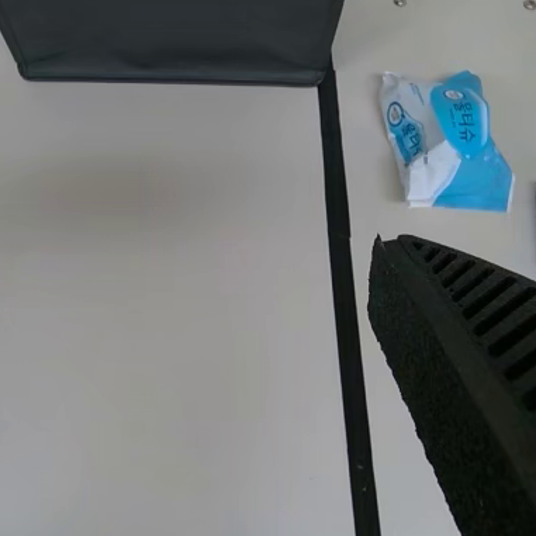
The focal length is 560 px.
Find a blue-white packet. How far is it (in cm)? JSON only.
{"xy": [452, 168], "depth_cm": 44.5}
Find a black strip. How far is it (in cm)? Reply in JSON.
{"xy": [365, 502], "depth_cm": 38.4}
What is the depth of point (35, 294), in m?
0.44
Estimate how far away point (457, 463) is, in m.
0.08
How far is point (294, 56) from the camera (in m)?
0.51
